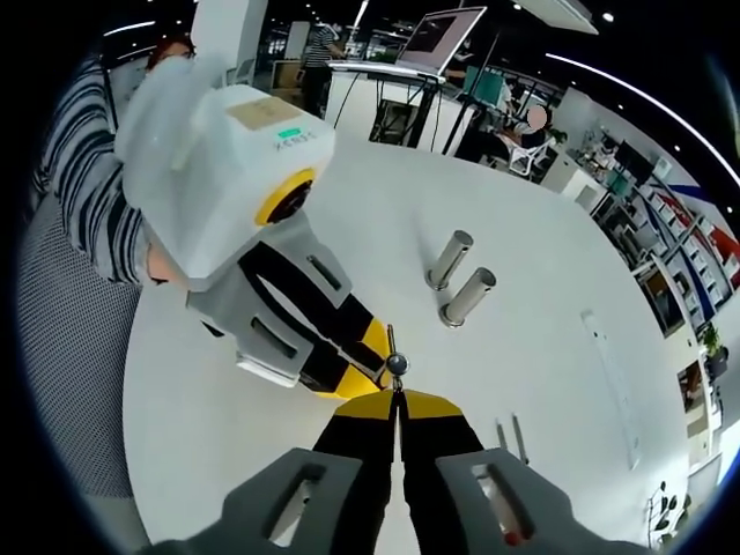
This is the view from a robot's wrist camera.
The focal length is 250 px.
Question: Camera-to-spot at (361, 256) range? No need to be exact. Don't use digits.
Answer: Two hundred forty-nine millimetres.

Question: So how far away from us is the spot at (322, 481) in this picture? No need to be exact. Don't use digits.
Answer: Forty-four millimetres.

Question: Let me know the depth of the spot at (300, 430). No need to be exact. Don't use digits.
Answer: One hundred thirty-nine millimetres.

Question: For this image, is the camera closer to the spot at (431, 139) or not, when compared with the spot at (217, 291)? True or false?
Answer: False.

Question: Give me the direct distance from the spot at (431, 139) to the spot at (363, 124). No need to be exact. Don't use digits.
Answer: Five hundred sixty-two millimetres.

Question: What's the distance to the spot at (311, 93) from the camera position? No need to be exact. Don't use digits.
Answer: Two thousand four hundred eighty-five millimetres.

Question: Quick one: depth of the spot at (363, 124)? No need to be exact. Don't use digits.
Answer: One thousand six hundred twenty-four millimetres.

